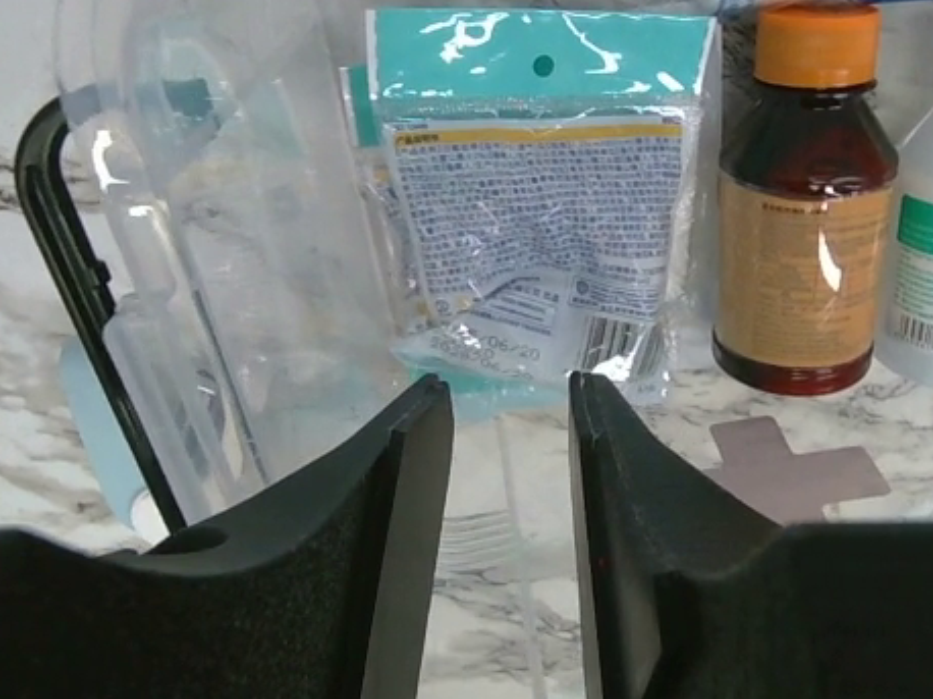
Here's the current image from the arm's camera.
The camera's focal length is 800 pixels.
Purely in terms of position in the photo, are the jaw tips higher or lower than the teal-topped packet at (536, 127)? In the photo, the jaw tips appear lower than the teal-topped packet at (536, 127).
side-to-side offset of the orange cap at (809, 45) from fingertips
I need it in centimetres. Looks like 7.0 centimetres right.
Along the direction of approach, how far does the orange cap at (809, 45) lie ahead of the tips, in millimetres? Around 82 millimetres forward.
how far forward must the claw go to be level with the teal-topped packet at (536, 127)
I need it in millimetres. Still 67 millimetres.
